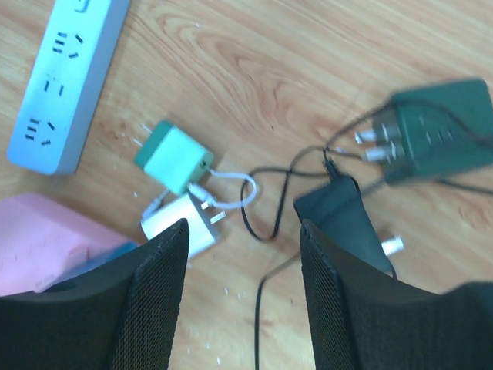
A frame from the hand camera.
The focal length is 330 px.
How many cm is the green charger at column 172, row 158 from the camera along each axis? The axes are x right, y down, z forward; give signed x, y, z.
(-6.1, -1.8, 24.0)
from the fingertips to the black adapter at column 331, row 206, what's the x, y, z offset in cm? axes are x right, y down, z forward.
(5.6, -0.4, 7.7)
